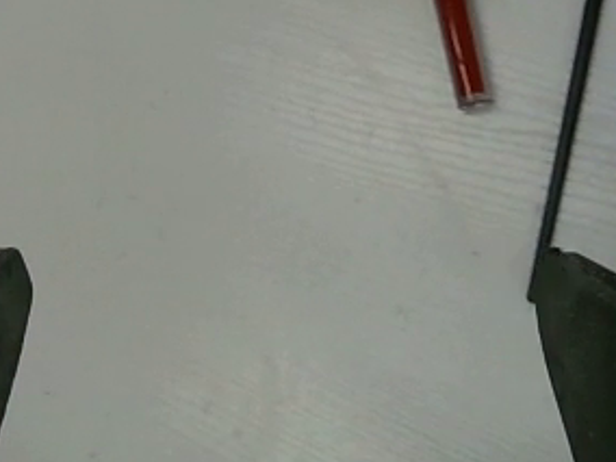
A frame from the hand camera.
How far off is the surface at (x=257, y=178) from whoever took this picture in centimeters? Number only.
36
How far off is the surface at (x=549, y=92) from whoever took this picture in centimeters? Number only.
32
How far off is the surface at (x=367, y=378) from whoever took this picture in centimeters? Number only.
34
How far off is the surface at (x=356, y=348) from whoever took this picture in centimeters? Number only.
34
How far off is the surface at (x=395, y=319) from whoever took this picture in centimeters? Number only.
33
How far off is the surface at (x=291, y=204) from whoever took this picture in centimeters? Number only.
35
